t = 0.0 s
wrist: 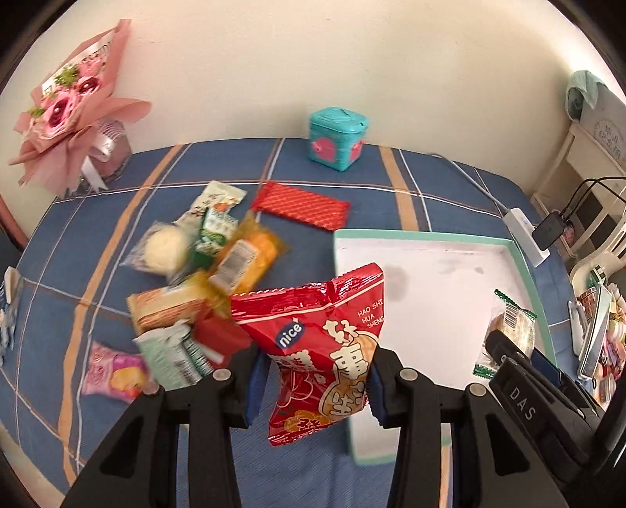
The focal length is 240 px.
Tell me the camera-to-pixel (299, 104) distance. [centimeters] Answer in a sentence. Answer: Measured from the camera, pixel (299, 104) is 36.9 cm away.
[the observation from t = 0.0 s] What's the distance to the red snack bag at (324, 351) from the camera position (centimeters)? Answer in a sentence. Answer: The range from the camera to the red snack bag at (324, 351) is 8.4 cm.
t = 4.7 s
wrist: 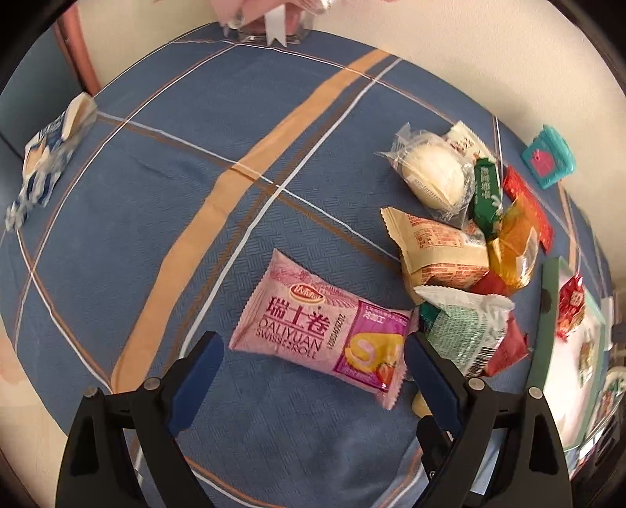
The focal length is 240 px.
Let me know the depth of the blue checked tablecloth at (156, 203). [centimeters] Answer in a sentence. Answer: The blue checked tablecloth at (156, 203) appears at a camera distance of 16.0 cm.
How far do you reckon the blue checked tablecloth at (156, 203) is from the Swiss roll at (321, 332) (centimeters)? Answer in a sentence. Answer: Measured point to point, the blue checked tablecloth at (156, 203) and the Swiss roll at (321, 332) are 16.2 cm apart.
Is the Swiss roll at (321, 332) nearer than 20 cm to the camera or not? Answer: Yes
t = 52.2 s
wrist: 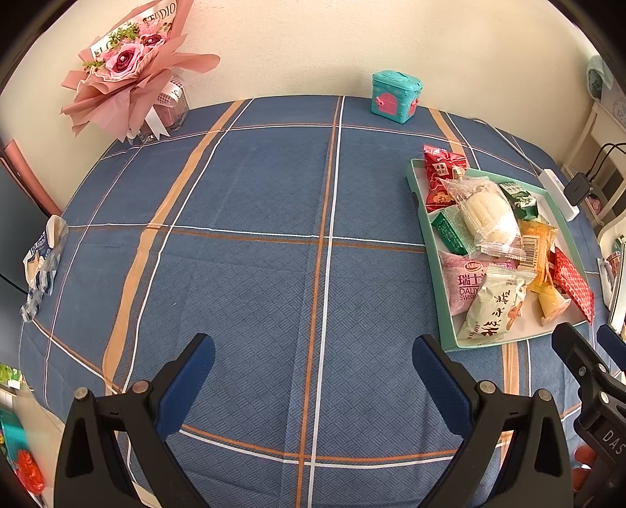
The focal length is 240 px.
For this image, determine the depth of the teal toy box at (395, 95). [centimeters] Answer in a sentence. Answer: From the viewpoint of this photo, the teal toy box at (395, 95) is 31.4 cm away.
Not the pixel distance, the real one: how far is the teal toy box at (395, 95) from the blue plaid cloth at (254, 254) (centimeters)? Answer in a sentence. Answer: A straight line from the teal toy box at (395, 95) to the blue plaid cloth at (254, 254) would be 35.3 cm long.
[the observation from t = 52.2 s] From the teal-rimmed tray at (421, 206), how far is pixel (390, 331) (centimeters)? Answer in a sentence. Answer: A straight line from the teal-rimmed tray at (421, 206) to pixel (390, 331) would be 13.9 cm long.
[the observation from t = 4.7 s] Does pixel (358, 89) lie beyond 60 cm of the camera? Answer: No
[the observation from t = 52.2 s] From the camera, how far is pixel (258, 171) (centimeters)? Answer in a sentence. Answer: Pixel (258, 171) appears at a camera distance of 30.4 cm.
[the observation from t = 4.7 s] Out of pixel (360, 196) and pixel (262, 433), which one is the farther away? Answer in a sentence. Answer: Between pixel (360, 196) and pixel (262, 433), the greater distance from the camera belongs to pixel (360, 196).
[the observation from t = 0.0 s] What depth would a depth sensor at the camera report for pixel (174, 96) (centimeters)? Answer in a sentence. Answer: Pixel (174, 96) appears at a camera distance of 32.4 cm.
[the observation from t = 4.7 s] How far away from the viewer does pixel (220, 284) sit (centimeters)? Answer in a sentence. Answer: The distance between the lens and pixel (220, 284) is 15.1 cm.
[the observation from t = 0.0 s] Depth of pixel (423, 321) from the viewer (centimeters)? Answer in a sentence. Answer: From the lens, pixel (423, 321) is about 23.5 cm away.
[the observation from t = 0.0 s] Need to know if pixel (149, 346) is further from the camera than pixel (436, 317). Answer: No
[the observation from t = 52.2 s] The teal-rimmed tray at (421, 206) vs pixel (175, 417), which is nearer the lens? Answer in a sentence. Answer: Depth-wise, of the teal-rimmed tray at (421, 206) and pixel (175, 417), the nearer is pixel (175, 417).
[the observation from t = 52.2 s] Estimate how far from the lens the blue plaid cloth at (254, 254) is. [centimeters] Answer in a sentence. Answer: The range from the camera to the blue plaid cloth at (254, 254) is 24.4 cm.
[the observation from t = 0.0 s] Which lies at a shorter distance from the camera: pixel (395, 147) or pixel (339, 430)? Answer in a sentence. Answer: Of pixel (339, 430) and pixel (395, 147), the one nearer the lens is pixel (339, 430).
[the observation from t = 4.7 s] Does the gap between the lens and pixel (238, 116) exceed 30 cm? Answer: No
